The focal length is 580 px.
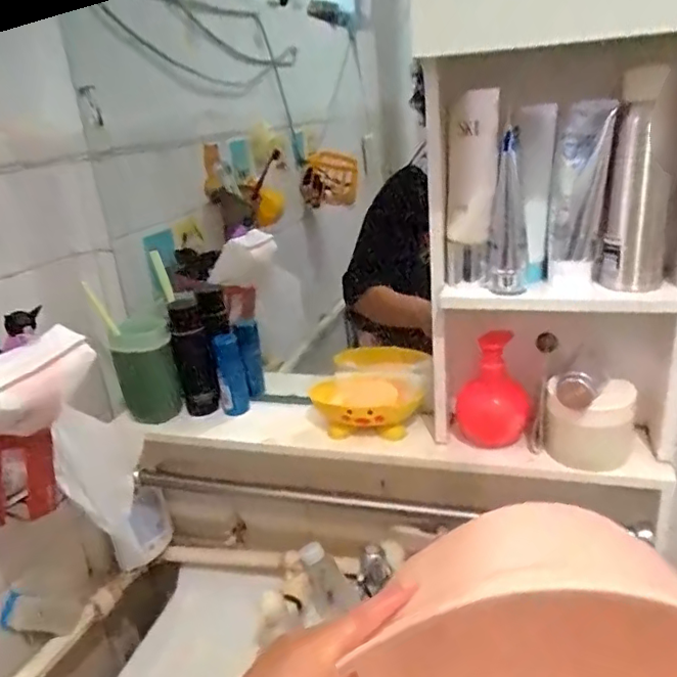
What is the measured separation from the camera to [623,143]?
18.48 inches

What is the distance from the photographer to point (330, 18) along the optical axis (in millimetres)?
2136

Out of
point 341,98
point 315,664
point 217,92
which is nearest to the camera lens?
point 315,664

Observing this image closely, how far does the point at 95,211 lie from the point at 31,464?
1.342 ft

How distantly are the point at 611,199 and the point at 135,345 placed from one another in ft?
1.709

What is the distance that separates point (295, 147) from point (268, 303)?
29.56 inches

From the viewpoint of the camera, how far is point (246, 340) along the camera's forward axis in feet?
2.434

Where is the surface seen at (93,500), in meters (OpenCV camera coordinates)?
(-0.231, 0.153, 0.552)

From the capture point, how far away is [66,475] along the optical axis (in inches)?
21.29

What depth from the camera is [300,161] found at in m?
1.620

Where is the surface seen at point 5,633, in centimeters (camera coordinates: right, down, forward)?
(-36.7, 32.6, 64.5)

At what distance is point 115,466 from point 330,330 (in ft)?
3.719

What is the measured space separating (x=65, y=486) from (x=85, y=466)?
0.031 m

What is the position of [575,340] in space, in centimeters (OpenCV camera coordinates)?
(25.4, 0.2, 62.7)

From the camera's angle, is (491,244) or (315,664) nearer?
(315,664)

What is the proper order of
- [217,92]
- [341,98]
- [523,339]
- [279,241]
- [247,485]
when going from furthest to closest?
[341,98] > [279,241] > [217,92] > [247,485] > [523,339]

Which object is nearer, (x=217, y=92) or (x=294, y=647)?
(x=294, y=647)

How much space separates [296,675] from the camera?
1.153 ft

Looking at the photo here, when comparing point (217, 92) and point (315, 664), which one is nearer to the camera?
point (315, 664)

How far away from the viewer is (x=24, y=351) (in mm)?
504

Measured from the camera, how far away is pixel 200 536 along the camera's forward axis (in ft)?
2.926

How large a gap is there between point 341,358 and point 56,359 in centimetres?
32.9

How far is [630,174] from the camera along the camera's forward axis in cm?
47.5
